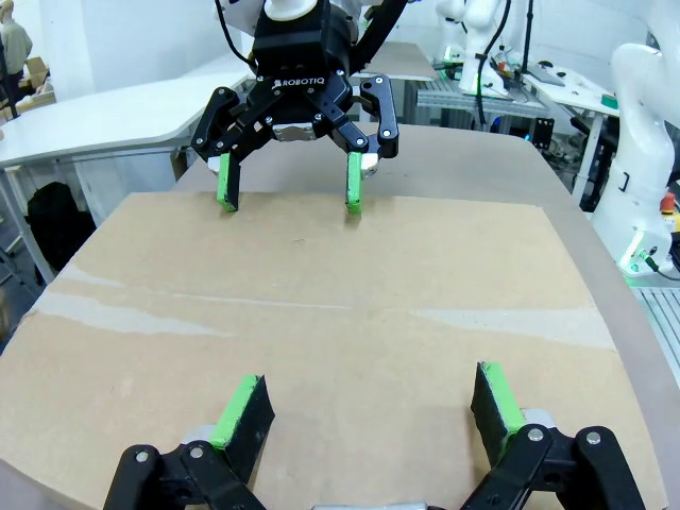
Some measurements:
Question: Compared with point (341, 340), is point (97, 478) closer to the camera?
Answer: yep

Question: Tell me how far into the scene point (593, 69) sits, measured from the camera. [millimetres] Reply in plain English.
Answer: Estimated at 2445 mm.

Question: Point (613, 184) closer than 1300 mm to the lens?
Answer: yep

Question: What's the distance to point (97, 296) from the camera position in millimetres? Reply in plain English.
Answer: Close to 189 mm.

